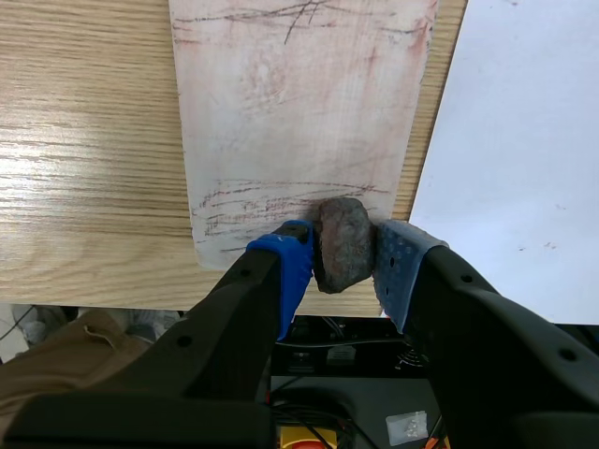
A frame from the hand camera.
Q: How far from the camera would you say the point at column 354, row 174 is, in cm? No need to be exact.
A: 12
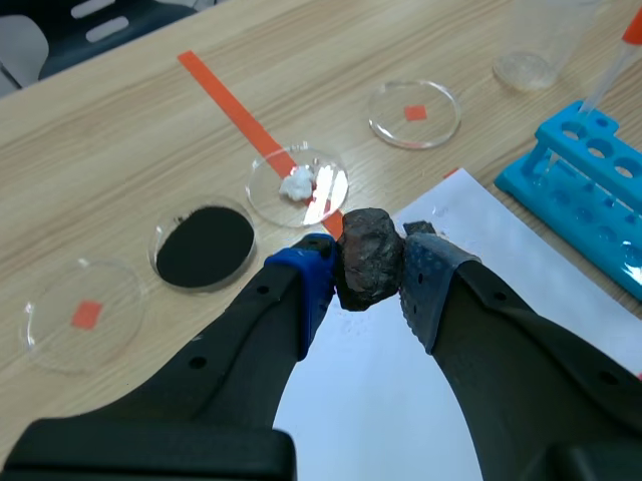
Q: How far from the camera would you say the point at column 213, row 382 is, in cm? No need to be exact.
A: 7
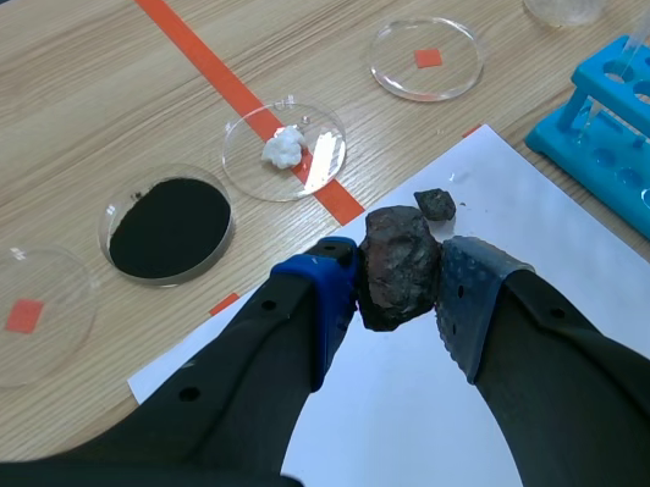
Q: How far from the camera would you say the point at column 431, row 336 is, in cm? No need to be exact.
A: 28
